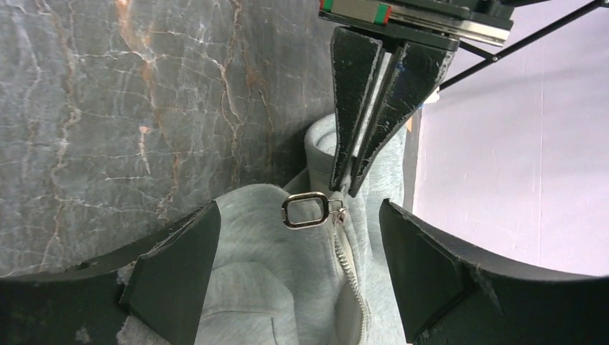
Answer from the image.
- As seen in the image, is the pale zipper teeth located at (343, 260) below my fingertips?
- Yes
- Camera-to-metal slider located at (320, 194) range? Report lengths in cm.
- 16 cm
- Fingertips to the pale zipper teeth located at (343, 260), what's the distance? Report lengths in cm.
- 5 cm
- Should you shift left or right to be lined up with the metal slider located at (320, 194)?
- Right
